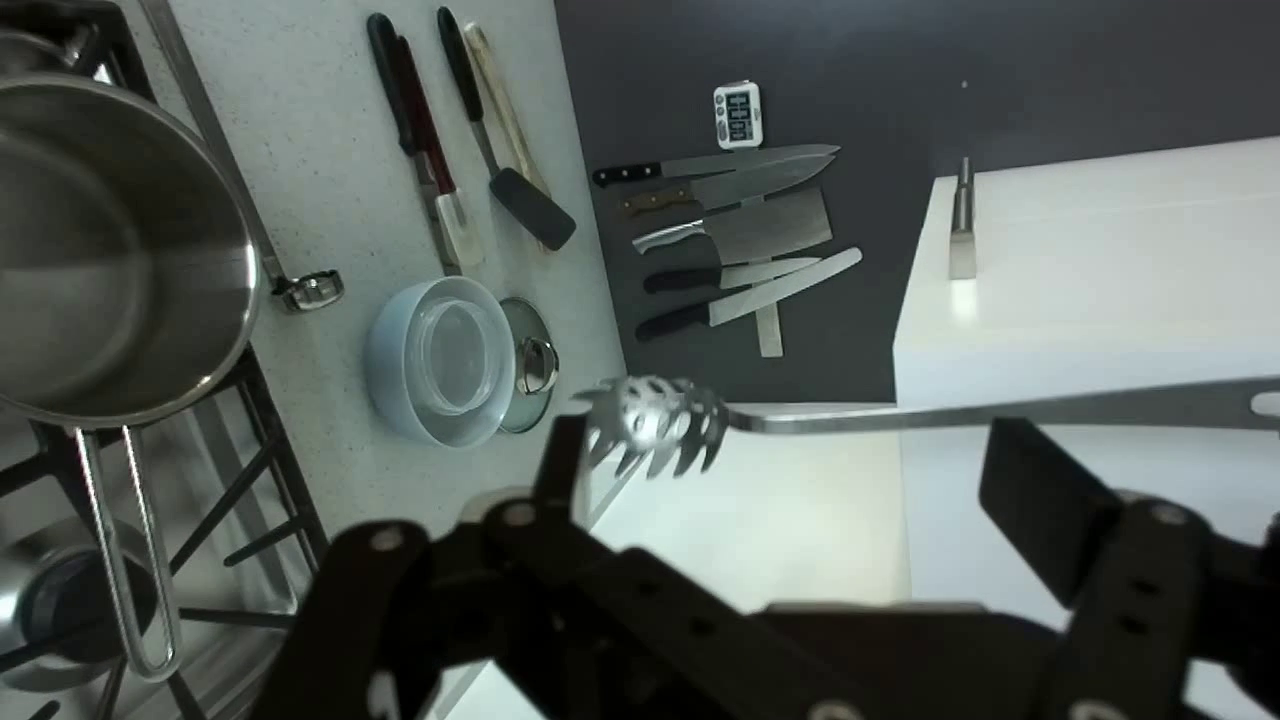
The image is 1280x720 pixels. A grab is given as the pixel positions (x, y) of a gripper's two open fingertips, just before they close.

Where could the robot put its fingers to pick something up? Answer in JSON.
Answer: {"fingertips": [[291, 271], [313, 314]]}

